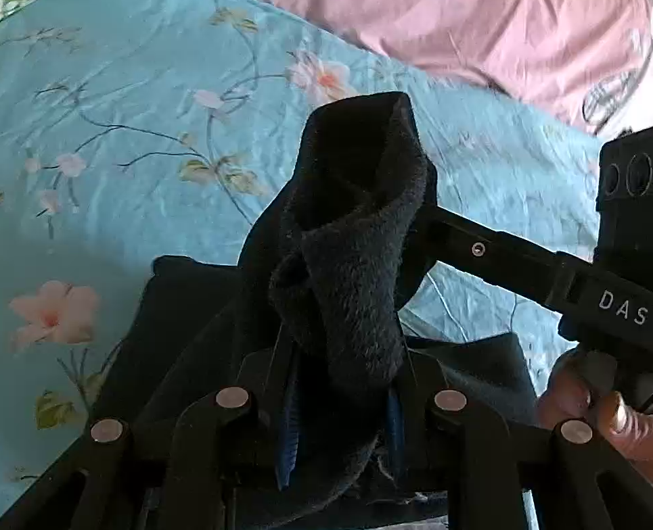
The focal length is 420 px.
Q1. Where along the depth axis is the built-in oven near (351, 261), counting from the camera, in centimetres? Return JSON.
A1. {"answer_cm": null}

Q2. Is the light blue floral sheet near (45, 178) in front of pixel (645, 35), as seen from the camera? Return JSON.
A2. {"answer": true}

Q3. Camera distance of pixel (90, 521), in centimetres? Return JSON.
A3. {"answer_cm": 4.9}

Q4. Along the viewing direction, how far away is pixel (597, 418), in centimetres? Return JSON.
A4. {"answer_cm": 14.9}

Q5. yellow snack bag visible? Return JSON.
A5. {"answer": false}

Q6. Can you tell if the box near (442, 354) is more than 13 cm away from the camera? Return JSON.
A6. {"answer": null}

